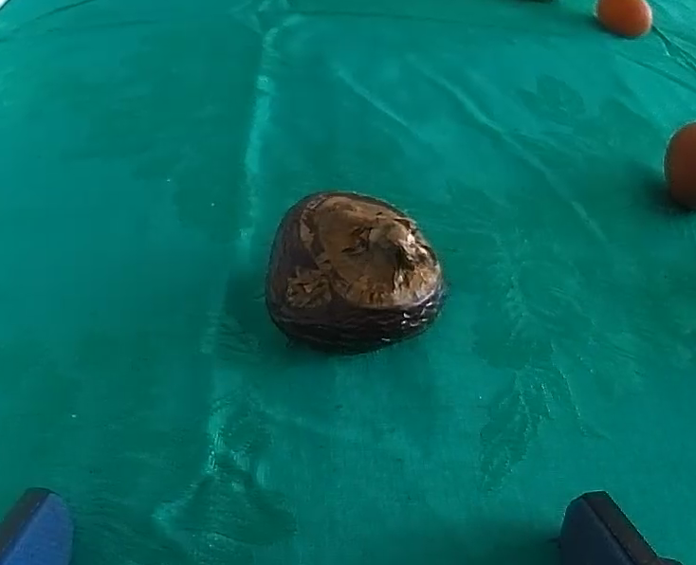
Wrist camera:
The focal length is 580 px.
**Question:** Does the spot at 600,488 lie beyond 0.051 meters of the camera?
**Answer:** yep

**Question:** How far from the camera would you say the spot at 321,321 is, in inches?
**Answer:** Its depth is about 5.0 inches.

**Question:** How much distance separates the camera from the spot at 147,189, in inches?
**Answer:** The depth is 7.0 inches.

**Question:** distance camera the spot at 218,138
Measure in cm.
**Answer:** That's 19.7 centimeters.

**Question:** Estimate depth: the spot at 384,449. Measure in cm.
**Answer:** The camera is 12.1 centimeters from the spot at 384,449.

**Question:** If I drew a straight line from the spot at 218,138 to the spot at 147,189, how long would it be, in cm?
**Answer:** Just about 3.4 centimeters.

